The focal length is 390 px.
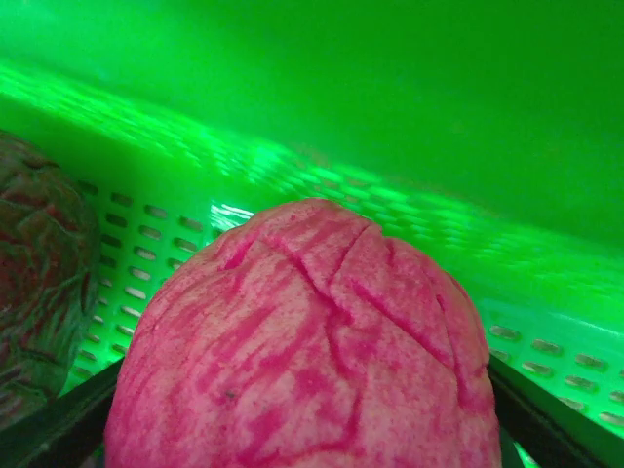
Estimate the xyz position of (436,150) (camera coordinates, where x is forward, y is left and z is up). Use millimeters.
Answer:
(102, -34, 22)

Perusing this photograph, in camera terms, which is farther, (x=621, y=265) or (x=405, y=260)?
(x=621, y=265)

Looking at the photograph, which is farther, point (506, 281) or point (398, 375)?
point (506, 281)

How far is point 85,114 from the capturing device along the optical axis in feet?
0.375

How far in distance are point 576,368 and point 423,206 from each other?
0.200ft

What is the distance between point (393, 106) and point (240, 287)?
6.4 cm

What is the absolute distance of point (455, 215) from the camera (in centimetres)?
10.5

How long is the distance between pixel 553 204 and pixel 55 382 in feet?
0.451

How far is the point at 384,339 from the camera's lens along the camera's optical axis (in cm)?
6.4

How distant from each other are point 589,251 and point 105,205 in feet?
0.455

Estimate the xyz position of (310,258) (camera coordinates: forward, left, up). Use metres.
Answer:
(0.072, 0.000, -0.005)

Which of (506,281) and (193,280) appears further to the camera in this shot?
(506,281)

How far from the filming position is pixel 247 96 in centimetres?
10.8

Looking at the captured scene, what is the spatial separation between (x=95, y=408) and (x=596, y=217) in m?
0.121

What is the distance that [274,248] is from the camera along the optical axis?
0.255ft

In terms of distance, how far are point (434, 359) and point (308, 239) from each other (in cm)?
3.1

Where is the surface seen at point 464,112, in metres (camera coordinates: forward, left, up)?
(0.100, -0.040, 0.031)

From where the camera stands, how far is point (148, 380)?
0.063 metres

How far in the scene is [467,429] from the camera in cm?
6.3

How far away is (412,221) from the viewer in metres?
0.107

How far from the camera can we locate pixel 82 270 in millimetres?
101
